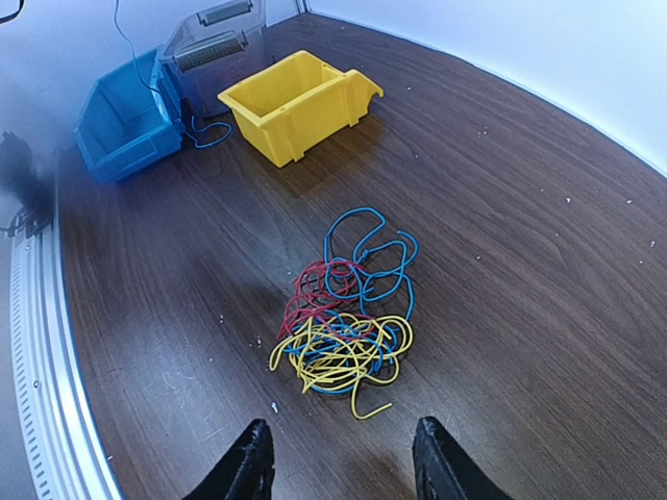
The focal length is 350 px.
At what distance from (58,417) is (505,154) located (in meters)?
0.60

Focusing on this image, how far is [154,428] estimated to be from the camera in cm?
26.4

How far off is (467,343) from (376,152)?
0.805ft

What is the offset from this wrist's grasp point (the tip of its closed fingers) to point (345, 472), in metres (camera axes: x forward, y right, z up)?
(0.136, 0.003, -0.114)

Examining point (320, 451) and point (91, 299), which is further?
point (91, 299)

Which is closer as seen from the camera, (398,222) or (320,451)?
(320,451)

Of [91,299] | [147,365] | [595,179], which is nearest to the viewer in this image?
[147,365]

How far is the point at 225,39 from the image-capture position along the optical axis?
401mm

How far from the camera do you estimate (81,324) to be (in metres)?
0.34

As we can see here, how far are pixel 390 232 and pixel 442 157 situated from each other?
0.12m

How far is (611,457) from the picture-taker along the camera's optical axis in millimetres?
187

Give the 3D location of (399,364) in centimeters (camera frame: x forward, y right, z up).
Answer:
(27.1, 4.9, -9.3)

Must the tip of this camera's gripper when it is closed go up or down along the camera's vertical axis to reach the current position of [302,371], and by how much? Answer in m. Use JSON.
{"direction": "down", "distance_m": 0.036}

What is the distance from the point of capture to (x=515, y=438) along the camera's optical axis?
0.22m

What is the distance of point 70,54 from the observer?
532mm

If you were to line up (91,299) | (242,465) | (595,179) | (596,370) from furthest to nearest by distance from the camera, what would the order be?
(91,299) → (595,179) → (596,370) → (242,465)

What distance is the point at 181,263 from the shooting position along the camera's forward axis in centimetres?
36.7

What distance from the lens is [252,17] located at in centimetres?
57.6

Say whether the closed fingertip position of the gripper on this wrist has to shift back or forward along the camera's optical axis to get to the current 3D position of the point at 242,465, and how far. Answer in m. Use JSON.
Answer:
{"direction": "back", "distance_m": 0.025}

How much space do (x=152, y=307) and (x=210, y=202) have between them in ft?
0.48

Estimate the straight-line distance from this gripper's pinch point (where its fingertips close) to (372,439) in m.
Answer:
0.17

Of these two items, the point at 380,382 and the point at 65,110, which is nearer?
the point at 380,382

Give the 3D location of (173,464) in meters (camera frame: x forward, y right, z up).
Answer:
(0.245, -0.144, -0.188)

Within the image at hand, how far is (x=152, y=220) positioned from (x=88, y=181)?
237 mm

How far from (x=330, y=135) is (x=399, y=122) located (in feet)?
0.30

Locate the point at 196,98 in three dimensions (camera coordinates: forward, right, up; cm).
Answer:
(48.9, -22.2, 23.3)

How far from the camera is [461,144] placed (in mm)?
398
